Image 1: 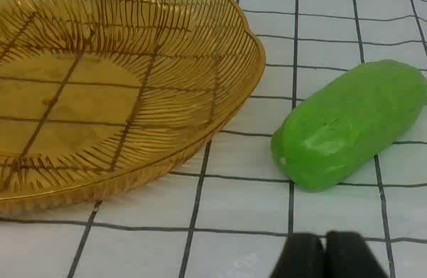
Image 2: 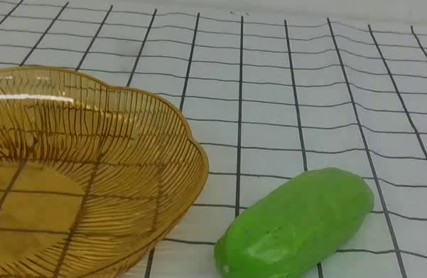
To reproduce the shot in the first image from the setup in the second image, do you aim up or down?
down
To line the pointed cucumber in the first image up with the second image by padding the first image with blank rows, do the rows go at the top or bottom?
top
